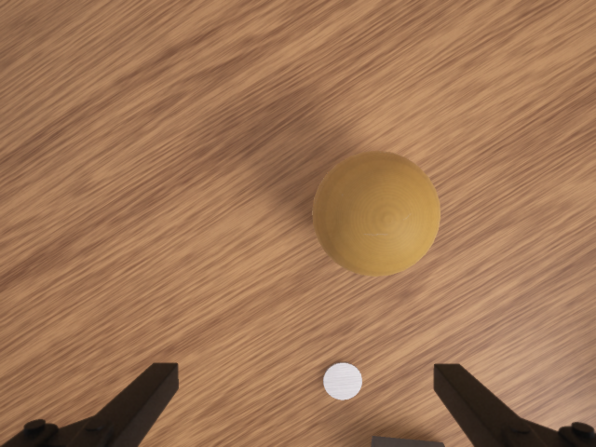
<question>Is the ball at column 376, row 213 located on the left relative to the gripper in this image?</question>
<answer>No.</answer>
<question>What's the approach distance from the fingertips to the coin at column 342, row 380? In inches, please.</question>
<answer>4.1in forward.</answer>
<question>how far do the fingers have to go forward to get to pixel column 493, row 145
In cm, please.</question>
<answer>Close to 9.8cm.</answer>
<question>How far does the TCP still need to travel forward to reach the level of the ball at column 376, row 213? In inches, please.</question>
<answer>1.4in ahead.</answer>
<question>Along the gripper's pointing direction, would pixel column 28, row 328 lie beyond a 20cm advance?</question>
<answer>No.</answer>
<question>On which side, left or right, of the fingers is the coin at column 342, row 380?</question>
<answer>I'd say right.</answer>
